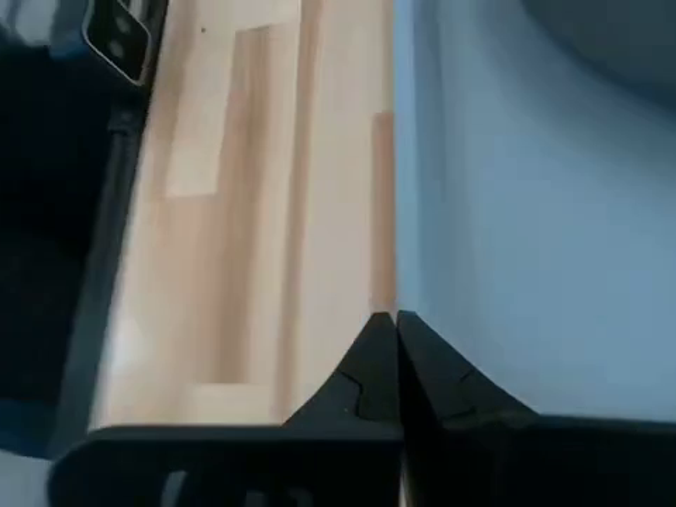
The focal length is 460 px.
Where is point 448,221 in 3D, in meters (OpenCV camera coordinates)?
(0.046, -0.013, 0.191)

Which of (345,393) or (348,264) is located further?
(348,264)

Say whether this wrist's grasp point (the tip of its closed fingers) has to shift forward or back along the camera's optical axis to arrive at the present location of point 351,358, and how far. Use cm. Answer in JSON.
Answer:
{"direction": "back", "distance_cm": 3.2}

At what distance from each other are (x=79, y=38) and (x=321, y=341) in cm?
19.8

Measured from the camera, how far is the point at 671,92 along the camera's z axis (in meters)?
0.18

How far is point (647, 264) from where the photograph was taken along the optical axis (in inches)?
6.50

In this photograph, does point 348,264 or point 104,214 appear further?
point 104,214

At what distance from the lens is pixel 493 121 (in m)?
0.20

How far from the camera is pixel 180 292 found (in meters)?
0.22

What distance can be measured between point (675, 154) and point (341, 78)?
0.15 m

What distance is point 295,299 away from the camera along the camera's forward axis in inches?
8.03

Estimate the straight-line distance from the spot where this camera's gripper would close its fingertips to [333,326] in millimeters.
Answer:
87

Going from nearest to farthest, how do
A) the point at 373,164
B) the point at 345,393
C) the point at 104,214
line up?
1. the point at 345,393
2. the point at 373,164
3. the point at 104,214

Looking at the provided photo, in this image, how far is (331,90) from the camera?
236 mm

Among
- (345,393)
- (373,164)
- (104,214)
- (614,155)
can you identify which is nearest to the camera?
(345,393)

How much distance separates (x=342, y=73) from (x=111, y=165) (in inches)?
5.59

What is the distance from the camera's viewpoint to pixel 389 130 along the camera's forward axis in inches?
8.55

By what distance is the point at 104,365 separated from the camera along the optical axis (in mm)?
224

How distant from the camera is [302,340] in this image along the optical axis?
0.20m

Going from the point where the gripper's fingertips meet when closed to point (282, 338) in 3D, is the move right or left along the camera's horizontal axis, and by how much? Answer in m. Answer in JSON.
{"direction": "left", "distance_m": 0.035}

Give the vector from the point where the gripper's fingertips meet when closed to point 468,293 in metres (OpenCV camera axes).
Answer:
(0.040, -0.004, 0.070)

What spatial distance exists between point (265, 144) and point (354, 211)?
65mm

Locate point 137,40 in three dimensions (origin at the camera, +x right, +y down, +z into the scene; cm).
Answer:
(-12.2, -12.9, 27.5)

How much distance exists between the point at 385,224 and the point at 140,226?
0.443 ft

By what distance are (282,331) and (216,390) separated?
0.04 m

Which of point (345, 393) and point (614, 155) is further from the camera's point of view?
point (614, 155)

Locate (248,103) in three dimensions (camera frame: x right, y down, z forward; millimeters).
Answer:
(-49, -82, 250)
